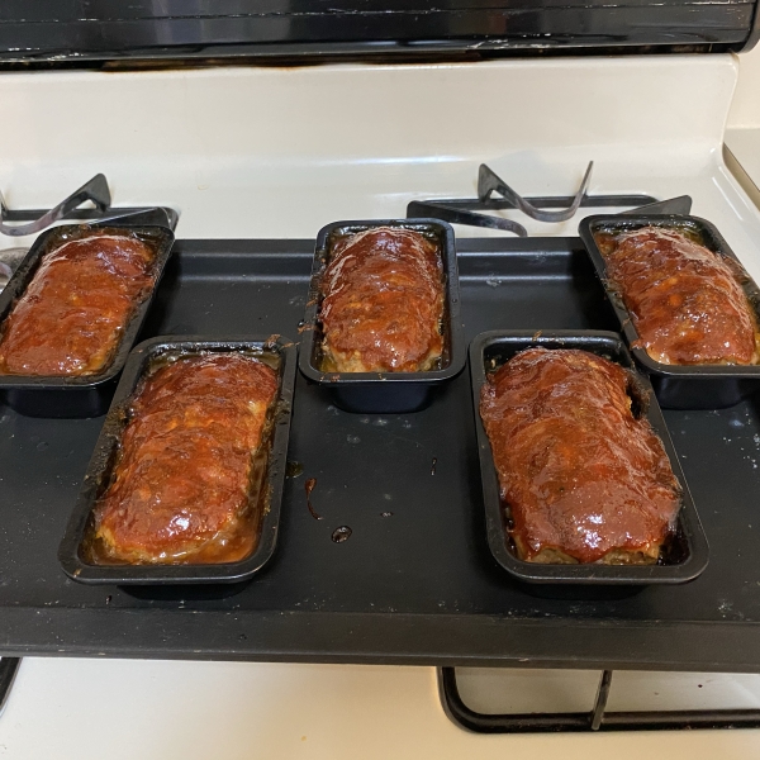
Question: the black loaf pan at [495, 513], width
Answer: Around 10 cm.

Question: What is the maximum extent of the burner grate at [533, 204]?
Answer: Around 21 cm.

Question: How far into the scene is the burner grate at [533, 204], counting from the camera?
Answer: Around 69 cm.

